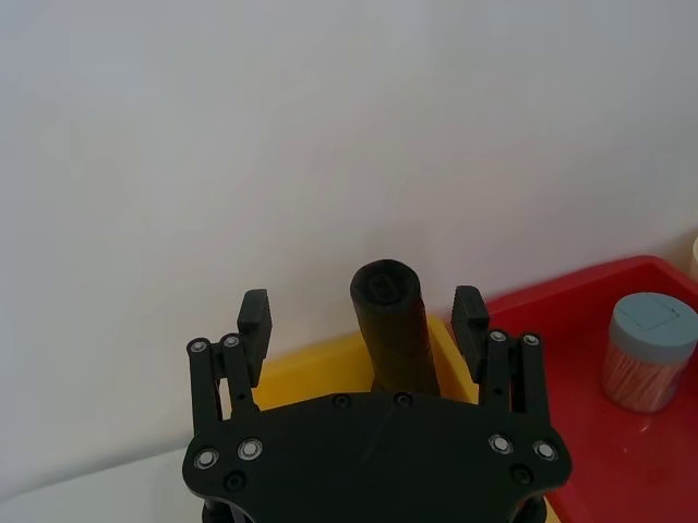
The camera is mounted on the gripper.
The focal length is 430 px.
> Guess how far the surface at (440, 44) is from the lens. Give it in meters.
Maybe 0.245 m.
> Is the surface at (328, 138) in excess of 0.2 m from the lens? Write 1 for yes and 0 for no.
1
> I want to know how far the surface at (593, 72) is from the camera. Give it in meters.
The depth is 0.272 m.
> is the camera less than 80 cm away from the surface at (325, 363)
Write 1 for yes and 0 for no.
1
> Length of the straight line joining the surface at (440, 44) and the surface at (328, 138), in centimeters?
Around 8.5 cm, point to point.
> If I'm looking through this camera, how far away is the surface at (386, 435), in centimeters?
I'd say 10.5 cm.
